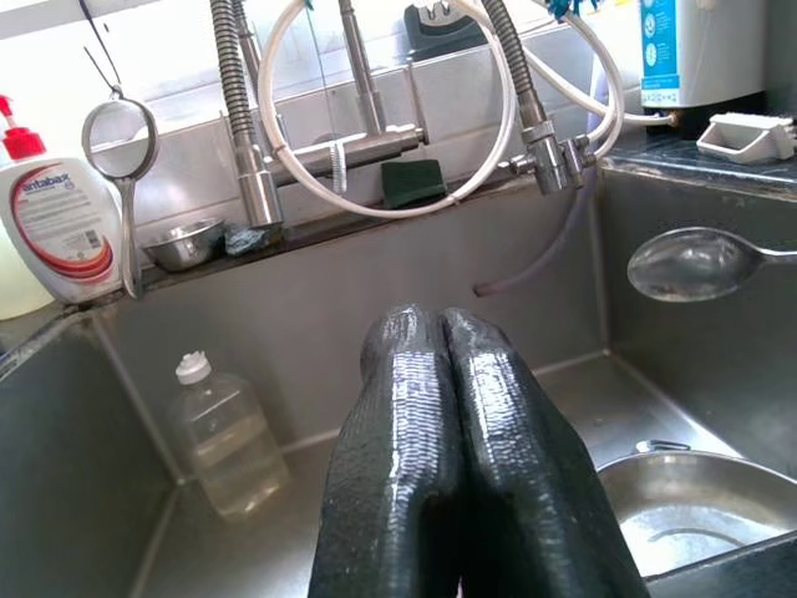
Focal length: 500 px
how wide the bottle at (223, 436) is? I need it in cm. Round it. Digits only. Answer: 8
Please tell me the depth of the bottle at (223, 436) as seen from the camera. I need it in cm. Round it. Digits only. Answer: 47
